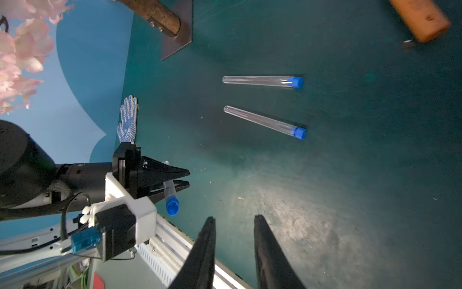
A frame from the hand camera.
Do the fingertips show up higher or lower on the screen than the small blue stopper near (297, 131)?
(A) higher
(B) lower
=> (B)
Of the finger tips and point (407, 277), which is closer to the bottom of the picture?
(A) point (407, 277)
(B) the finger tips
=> (A)
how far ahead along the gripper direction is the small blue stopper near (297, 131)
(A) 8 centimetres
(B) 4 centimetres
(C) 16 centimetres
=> (C)
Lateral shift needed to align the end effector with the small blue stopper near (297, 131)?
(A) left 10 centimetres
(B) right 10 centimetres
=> (B)
